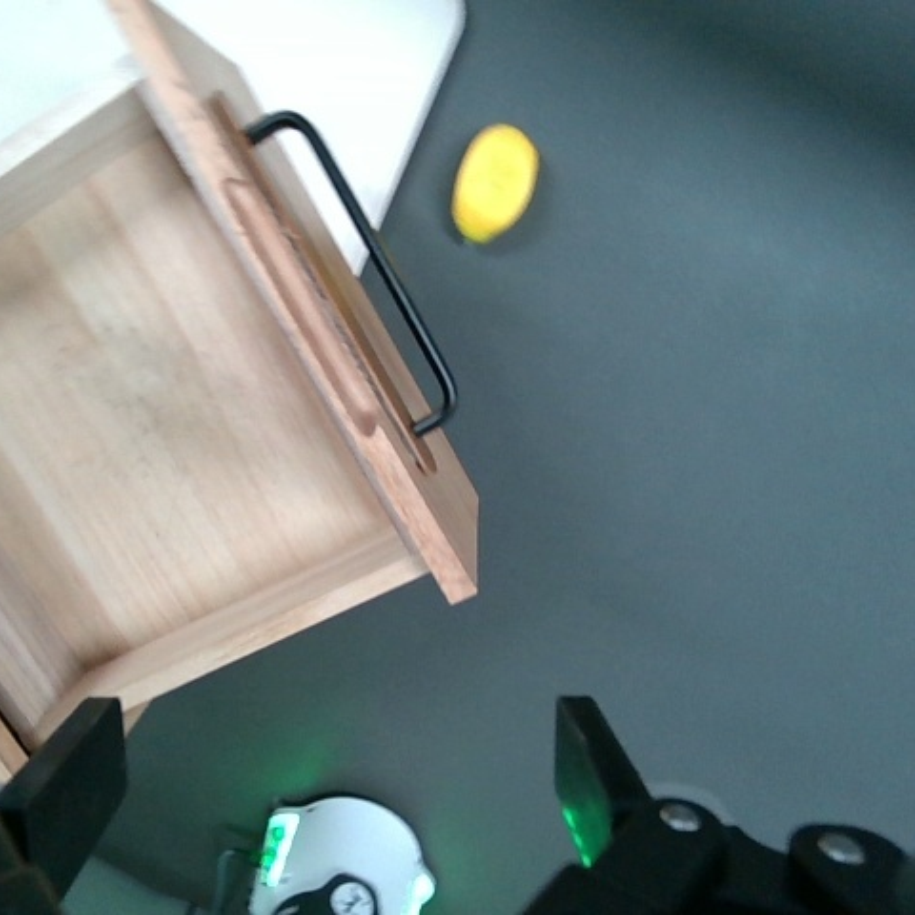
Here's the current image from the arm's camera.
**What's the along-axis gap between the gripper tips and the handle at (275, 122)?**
Roughly 22.1 centimetres ahead of the tips.

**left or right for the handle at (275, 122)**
For the handle at (275, 122), it's left.

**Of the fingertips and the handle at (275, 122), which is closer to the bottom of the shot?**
The fingertips are nearer the bottom of the shot than the handle at (275, 122).

